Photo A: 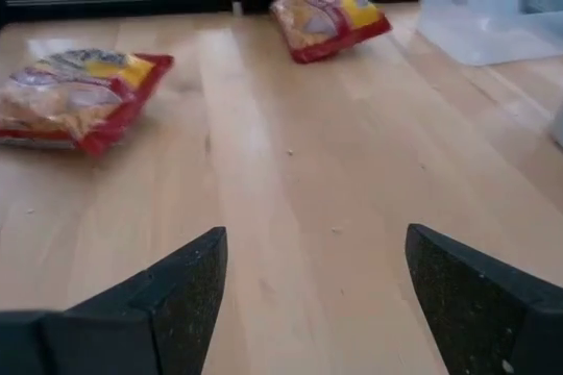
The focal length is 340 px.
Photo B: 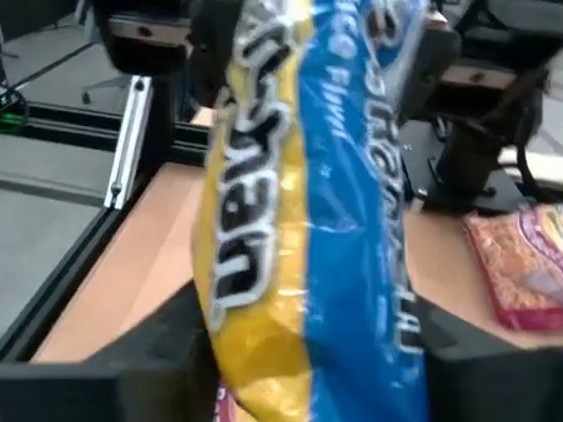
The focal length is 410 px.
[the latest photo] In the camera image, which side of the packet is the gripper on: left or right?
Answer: left
